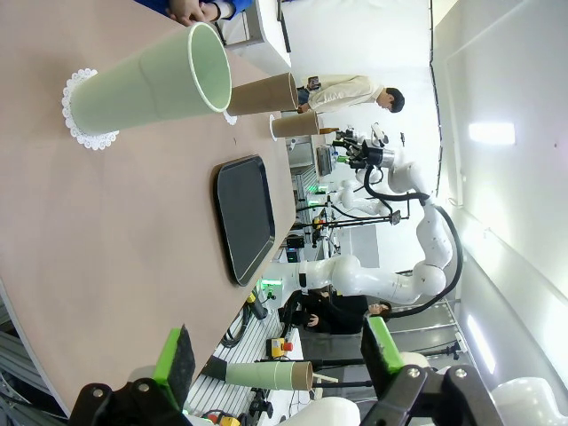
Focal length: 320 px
camera-to-spot at [130, 355] minus camera-to-mint cup at pixel [152, 84]? Reply in plain English.
Answer: Roughly 93 millimetres.
I want to know how far the mint cup at pixel [152, 84] is from the spot at [22, 166]. Reply in plain English.
Answer: Looks like 142 millimetres.
Give me the range from the camera to the spot at [354, 374]. Reply in plain English.
Answer: About 3524 millimetres.
Which sits closer to the camera, the spot at [221, 246] or the spot at [60, 279], in this frame? Reply in plain English.
Answer: The spot at [60, 279] is closest.
Can you see whether the spot at [513, 167] or the spot at [503, 291] is farther from the camera? Reply in plain English.
Answer: The farther one is the spot at [503, 291].
Depth reading at the spot at [22, 166]? Reply in plain English.
Answer: About 220 millimetres.
